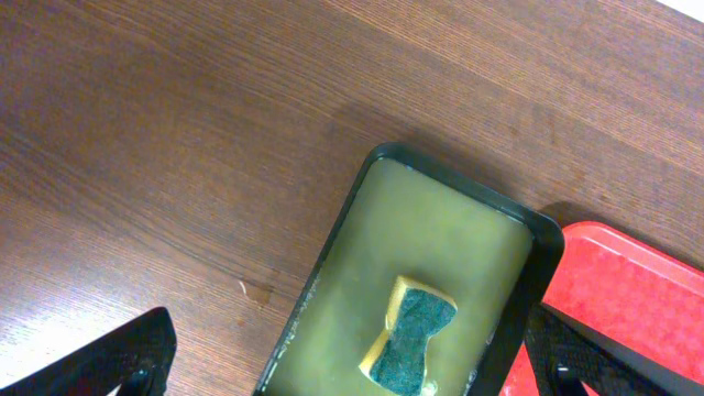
**Question:** Would the part of the red tray seen at (624, 289) survive a crop that discards the right half of the image?
**Answer:** no

**Question:** In a per-half count of items, which half's total, left or right, does the red tray seen at (624, 289) add to?
**Answer:** right

